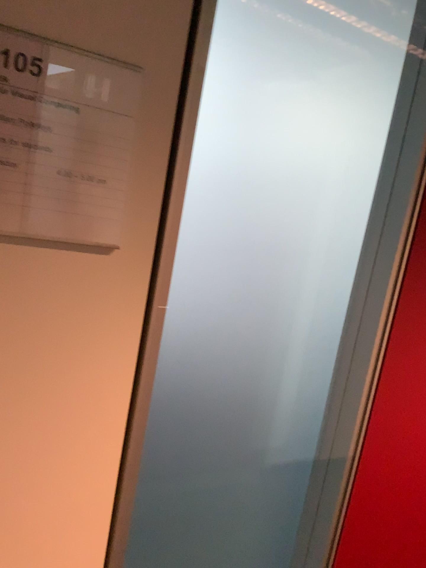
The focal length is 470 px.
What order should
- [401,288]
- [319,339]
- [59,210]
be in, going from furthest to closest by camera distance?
1. [319,339]
2. [401,288]
3. [59,210]

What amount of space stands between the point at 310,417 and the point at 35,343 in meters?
0.61

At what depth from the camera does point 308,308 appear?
3.00 feet

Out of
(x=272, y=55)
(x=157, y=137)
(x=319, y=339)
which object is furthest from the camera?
(x=319, y=339)

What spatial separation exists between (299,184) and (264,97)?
16cm

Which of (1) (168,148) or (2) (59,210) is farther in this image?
(1) (168,148)

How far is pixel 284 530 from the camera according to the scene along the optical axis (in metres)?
1.01

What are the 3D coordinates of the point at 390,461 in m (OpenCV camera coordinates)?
(0.37, 0.38, 0.98)

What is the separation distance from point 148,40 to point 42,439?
1.68 ft

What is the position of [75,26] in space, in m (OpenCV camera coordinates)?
(-0.15, -0.28, 0.52)

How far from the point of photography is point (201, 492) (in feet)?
2.89

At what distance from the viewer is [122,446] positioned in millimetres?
666

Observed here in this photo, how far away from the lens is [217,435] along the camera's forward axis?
88 cm

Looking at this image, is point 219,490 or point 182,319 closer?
point 182,319

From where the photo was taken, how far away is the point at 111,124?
557 millimetres

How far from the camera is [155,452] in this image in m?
0.81

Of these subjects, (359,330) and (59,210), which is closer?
(59,210)

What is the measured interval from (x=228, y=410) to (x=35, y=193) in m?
0.54

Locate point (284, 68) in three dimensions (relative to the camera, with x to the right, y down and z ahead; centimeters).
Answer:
(12, -34, 77)

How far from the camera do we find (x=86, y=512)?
0.66m

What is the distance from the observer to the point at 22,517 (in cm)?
62

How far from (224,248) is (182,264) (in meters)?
0.08

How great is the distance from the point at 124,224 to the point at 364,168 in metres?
0.53
